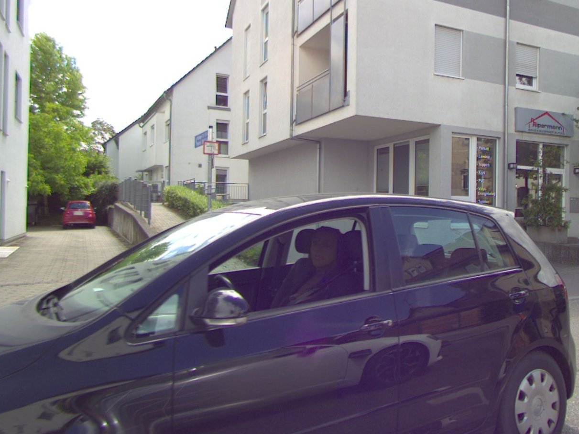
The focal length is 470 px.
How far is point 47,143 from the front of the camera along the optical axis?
30.4 metres

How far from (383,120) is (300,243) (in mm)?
11472

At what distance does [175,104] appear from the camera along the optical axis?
28.0 m

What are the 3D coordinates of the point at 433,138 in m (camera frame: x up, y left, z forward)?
(2.16, -4.12, 13.12)

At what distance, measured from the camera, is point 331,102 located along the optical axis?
12.9m

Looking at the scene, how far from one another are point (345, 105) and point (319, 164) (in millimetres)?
4033

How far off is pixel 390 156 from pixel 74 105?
30.0 m

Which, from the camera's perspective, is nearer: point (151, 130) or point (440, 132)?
point (440, 132)

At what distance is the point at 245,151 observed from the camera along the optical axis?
21.9 metres

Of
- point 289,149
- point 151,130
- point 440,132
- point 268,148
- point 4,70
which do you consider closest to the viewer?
point 440,132

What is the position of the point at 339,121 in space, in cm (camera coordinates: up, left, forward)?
(264, -143, 1333)

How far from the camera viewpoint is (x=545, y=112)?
1433cm

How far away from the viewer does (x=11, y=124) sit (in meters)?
17.2

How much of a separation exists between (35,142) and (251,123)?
14937 millimetres

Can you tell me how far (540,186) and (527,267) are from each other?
37.9ft

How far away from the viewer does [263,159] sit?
21.9 m

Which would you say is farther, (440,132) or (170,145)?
(170,145)

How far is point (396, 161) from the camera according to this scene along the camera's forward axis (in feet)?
56.1

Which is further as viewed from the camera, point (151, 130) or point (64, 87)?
point (64, 87)

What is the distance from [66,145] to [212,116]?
8.48 m

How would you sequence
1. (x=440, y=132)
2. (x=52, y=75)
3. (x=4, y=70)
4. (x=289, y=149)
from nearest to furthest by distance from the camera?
1. (x=440, y=132)
2. (x=4, y=70)
3. (x=289, y=149)
4. (x=52, y=75)

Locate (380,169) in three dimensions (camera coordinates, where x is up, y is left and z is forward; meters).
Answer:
(1.65, -3.31, 16.84)

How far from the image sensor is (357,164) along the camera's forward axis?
16.5 meters
